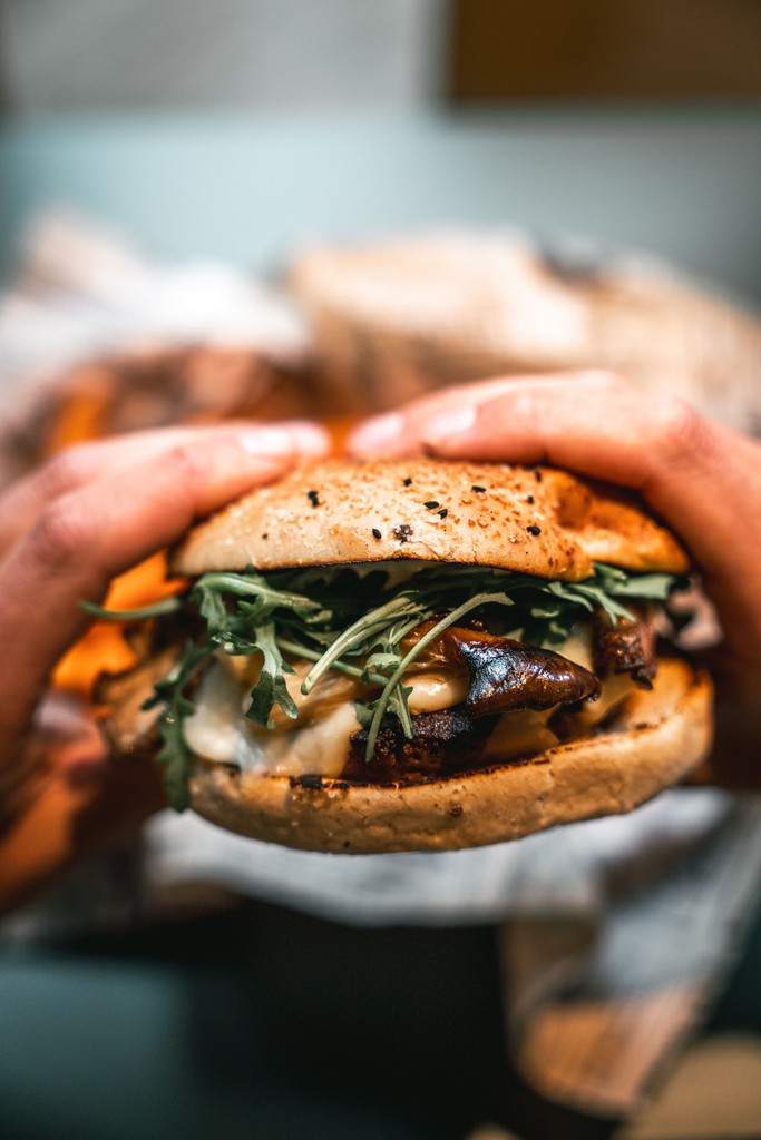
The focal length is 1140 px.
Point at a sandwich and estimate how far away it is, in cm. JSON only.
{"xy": [413, 660], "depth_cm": 24.2}
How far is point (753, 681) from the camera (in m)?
0.307
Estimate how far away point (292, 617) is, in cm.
25.2
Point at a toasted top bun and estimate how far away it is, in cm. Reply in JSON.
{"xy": [432, 523], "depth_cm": 23.3}
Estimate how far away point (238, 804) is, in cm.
24.9
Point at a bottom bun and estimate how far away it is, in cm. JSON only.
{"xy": [487, 792], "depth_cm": 23.9}
